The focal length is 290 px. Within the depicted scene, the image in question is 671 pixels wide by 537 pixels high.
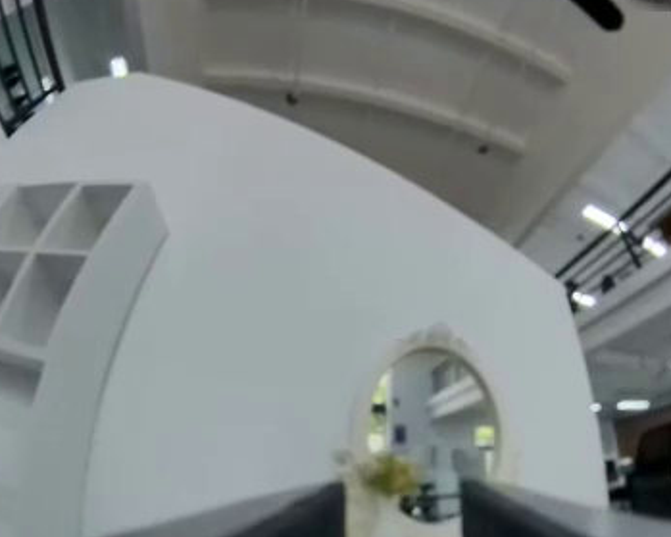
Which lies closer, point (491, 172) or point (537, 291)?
point (537, 291)

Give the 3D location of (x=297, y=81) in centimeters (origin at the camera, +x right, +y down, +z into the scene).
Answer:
(-68.3, -291.2, 444.5)

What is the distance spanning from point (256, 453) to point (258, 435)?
49 mm

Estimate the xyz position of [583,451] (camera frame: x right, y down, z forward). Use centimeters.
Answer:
(96.8, 69.1, 71.8)

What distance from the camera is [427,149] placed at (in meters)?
4.996

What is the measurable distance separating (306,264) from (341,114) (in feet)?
14.681

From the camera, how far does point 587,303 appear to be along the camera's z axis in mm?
3468

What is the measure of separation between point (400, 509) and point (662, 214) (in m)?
4.228

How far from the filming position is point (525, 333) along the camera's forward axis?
104.1cm

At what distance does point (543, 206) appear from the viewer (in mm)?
4188

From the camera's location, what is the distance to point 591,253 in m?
3.187

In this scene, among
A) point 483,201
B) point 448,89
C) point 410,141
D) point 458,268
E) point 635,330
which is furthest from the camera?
point 483,201

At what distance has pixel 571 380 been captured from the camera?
36.28 inches

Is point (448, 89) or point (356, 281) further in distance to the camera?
point (448, 89)

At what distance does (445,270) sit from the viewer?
3.925 feet

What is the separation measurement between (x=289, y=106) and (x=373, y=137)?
147.6 cm

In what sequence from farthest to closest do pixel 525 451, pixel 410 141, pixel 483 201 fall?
pixel 483 201, pixel 410 141, pixel 525 451

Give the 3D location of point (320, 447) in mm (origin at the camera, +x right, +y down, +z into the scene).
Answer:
(-63, 500, 729)

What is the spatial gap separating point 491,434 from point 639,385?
5.969 metres

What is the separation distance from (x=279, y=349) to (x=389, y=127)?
485.8cm

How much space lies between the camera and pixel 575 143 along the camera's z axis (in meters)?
3.559

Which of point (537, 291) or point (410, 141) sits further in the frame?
point (410, 141)

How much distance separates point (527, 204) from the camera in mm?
4567
